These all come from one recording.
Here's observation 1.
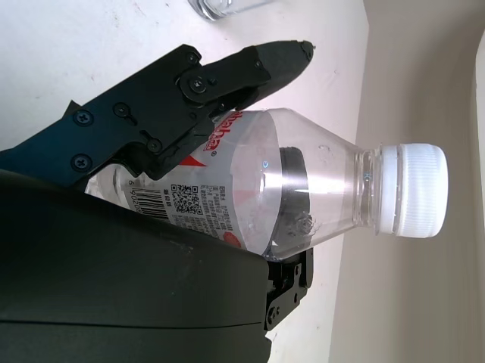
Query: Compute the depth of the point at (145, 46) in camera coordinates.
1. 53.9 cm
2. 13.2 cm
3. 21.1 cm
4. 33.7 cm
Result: 3.
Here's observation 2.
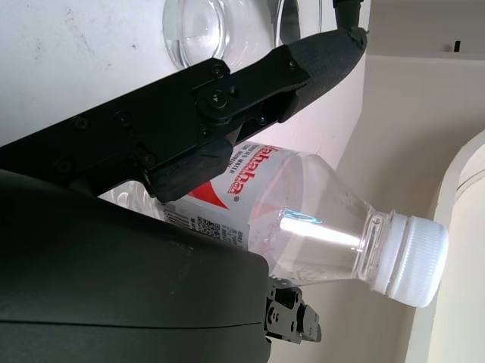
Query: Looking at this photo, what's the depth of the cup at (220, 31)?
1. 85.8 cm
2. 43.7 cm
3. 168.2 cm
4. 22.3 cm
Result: 4.
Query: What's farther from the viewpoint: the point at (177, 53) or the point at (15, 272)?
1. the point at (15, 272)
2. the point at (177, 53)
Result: 2.
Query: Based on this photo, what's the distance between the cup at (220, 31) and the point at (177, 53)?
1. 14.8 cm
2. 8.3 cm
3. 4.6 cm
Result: 3.
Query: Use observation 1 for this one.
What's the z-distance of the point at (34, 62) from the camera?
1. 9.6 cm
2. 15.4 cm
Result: 2.
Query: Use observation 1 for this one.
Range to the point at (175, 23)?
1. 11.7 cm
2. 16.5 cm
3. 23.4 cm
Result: 3.
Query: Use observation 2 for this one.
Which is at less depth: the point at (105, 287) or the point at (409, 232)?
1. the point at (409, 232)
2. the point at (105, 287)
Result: 2.
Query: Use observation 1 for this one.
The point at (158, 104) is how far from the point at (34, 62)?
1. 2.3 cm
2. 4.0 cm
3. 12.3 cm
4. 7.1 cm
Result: 3.
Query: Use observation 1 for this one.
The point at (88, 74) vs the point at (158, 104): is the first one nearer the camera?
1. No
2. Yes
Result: 1.
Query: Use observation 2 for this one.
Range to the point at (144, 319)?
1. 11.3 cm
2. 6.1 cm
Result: 2.
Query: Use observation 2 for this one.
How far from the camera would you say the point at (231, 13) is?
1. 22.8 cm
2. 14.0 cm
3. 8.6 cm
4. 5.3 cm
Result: 1.
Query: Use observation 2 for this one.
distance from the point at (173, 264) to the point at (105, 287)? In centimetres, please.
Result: 1.5 cm
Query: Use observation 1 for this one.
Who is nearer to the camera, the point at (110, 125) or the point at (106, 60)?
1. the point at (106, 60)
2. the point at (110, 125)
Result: 2.
